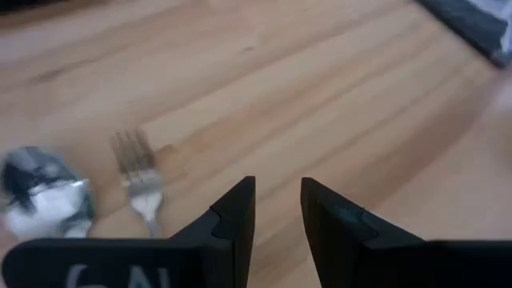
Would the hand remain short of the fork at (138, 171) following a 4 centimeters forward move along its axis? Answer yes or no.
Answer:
yes
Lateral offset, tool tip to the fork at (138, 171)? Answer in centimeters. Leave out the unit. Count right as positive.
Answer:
-9.1
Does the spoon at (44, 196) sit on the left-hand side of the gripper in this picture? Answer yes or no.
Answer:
yes
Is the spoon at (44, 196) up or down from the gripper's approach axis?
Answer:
down
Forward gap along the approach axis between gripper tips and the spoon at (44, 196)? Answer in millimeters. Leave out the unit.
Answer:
30
